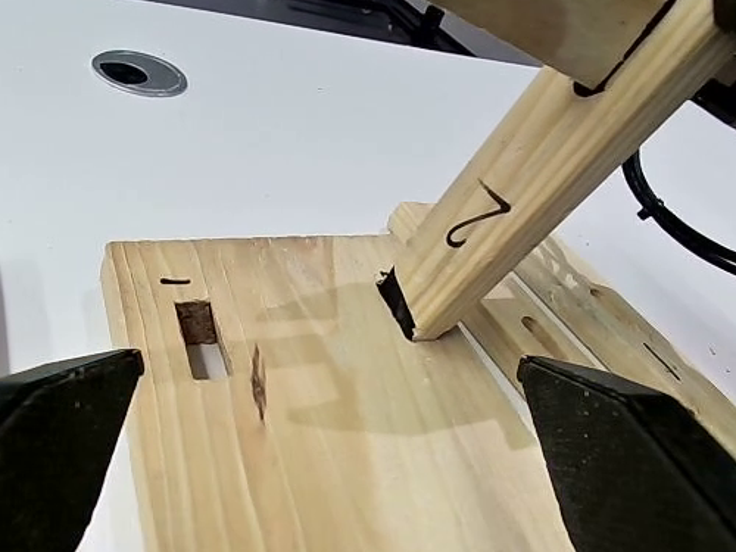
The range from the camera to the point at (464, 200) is 18.4 cm.
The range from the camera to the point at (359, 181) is 31.6 cm.
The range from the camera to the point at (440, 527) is 13.6 cm.
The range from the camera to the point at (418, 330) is 19.1 cm.
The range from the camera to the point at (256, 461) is 13.1 cm.
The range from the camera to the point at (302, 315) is 17.9 cm.
